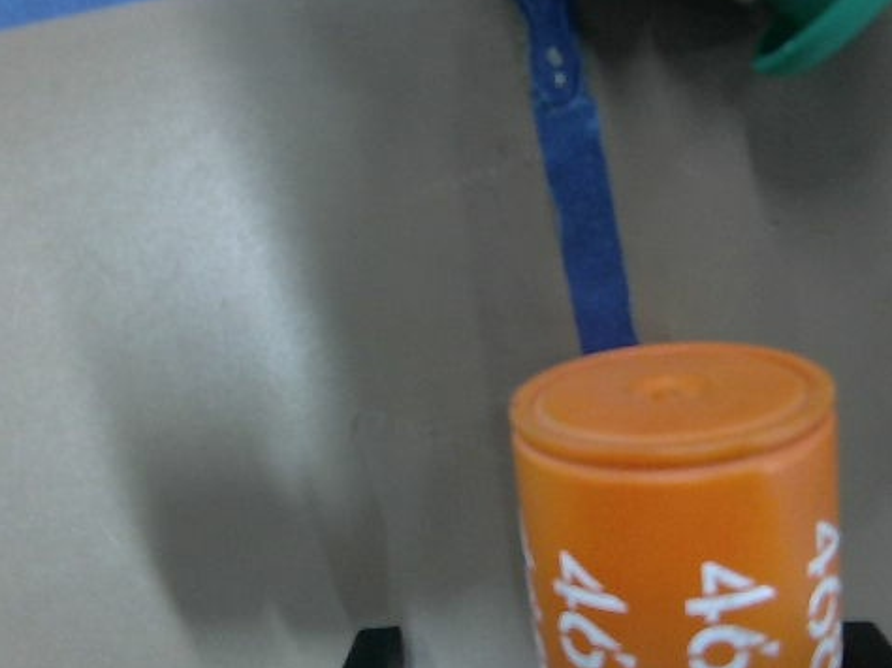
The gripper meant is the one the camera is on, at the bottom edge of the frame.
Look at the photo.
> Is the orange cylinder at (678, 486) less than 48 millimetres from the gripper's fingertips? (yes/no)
no
